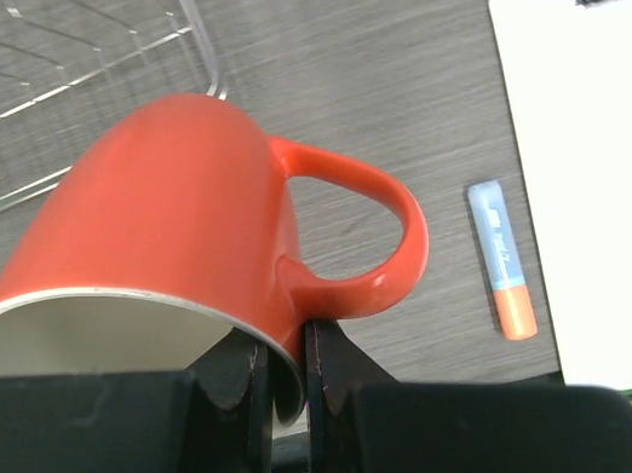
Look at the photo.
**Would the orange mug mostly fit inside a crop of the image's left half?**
Yes.

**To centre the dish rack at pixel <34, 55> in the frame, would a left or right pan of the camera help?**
Left.

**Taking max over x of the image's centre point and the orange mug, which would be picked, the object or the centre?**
The centre.

